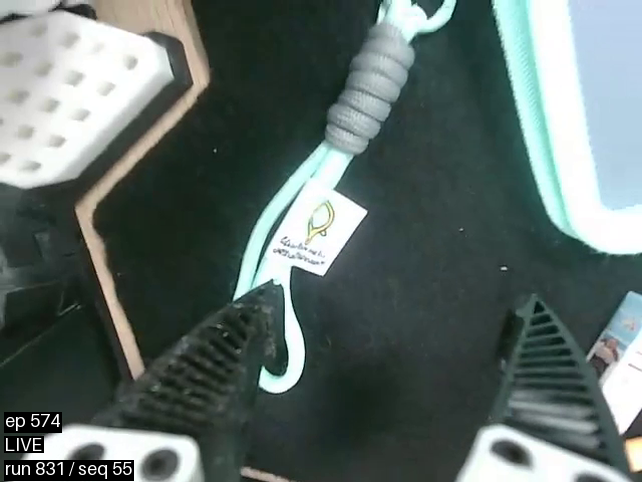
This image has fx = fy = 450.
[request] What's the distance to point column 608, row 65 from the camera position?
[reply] 151 millimeters
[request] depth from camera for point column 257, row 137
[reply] 152 millimeters
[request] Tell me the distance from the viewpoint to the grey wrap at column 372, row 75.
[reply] 140 millimeters
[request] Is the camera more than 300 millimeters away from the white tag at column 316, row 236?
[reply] No
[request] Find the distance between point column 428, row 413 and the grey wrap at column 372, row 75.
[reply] 127 millimeters
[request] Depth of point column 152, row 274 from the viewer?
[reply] 161 millimeters
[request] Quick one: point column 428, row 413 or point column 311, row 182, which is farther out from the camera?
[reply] Point column 428, row 413
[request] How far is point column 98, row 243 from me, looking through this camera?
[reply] 157 millimeters
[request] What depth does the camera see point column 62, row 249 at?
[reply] 157 millimeters
